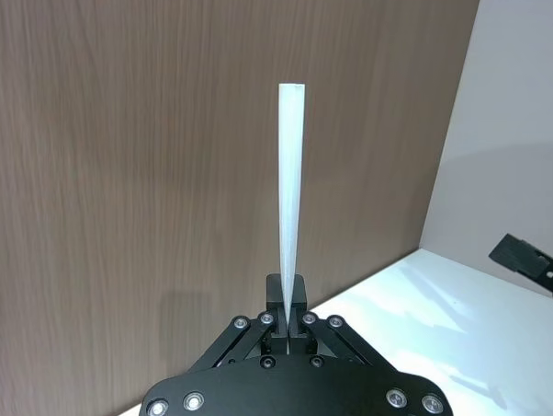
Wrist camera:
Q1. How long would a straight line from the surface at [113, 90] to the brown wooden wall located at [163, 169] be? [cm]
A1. 6.5

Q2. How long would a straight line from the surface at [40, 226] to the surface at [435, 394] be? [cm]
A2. 22.9

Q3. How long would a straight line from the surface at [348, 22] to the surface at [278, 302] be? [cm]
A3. 32.7

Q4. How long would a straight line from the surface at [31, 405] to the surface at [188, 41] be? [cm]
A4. 28.3

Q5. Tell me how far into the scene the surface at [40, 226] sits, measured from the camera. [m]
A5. 0.221

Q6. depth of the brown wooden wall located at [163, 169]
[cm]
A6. 26.9

